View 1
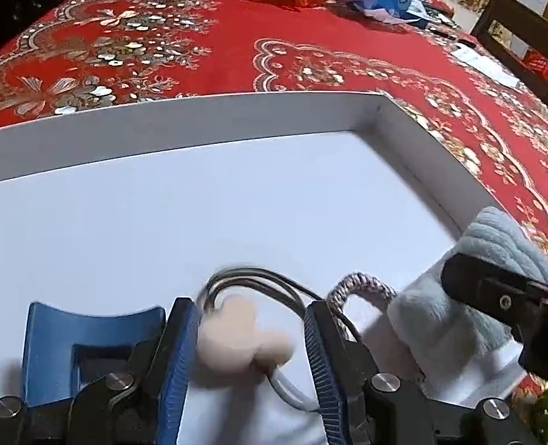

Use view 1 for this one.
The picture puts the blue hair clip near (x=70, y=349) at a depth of eleven centimetres.
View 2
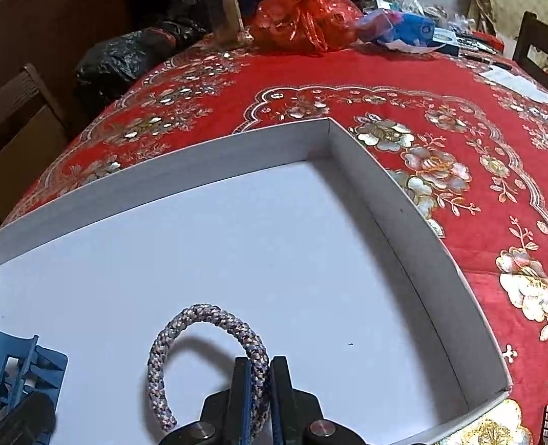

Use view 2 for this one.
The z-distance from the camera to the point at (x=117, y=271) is nineteen centimetres.
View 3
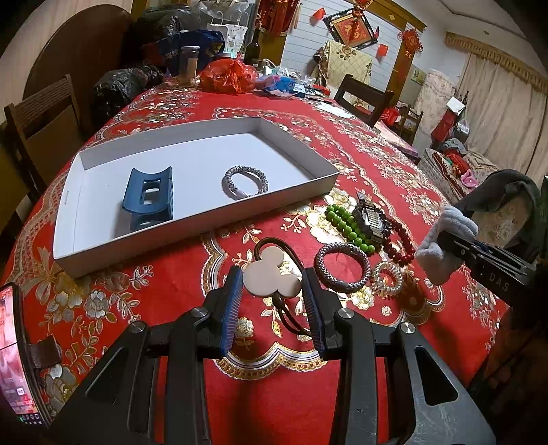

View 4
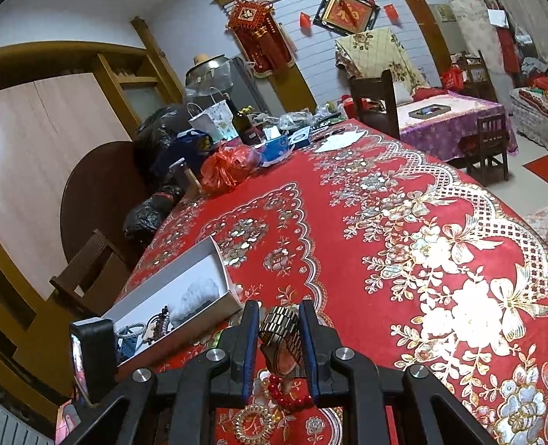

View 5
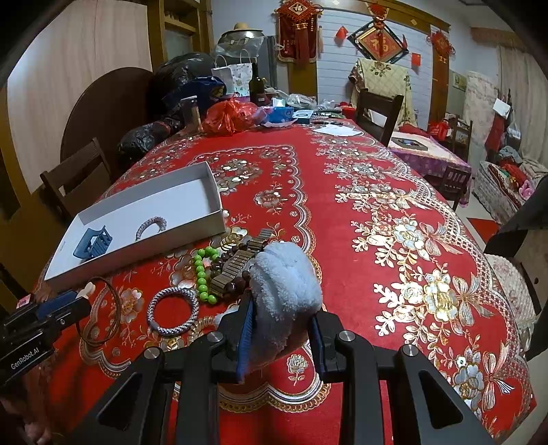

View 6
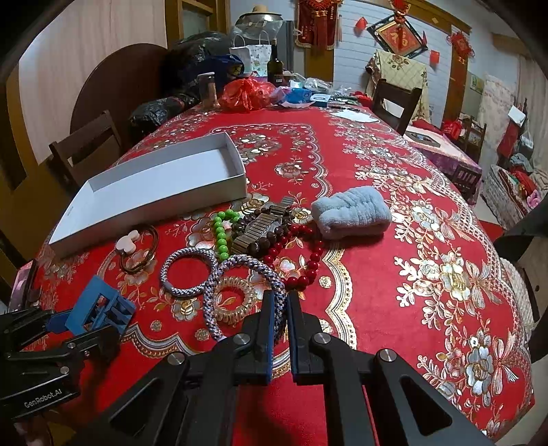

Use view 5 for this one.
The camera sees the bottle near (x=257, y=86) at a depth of eighty-one centimetres.
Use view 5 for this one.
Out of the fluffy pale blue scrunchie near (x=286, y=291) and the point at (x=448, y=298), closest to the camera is the fluffy pale blue scrunchie near (x=286, y=291).
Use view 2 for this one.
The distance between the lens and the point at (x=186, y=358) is fourteen centimetres.
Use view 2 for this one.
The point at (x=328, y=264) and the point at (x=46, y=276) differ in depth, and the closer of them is the point at (x=328, y=264).
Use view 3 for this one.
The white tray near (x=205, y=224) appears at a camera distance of nineteen centimetres.
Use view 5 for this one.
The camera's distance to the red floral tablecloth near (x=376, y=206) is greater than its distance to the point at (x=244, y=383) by sixteen centimetres.
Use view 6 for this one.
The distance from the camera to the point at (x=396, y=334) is fourteen centimetres.
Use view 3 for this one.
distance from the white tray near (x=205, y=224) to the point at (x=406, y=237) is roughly twenty-five centimetres
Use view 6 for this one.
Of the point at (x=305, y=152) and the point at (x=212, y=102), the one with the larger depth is the point at (x=212, y=102).
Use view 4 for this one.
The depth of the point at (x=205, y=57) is one hundred eighty-five centimetres.
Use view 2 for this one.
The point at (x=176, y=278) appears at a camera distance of eighteen centimetres.
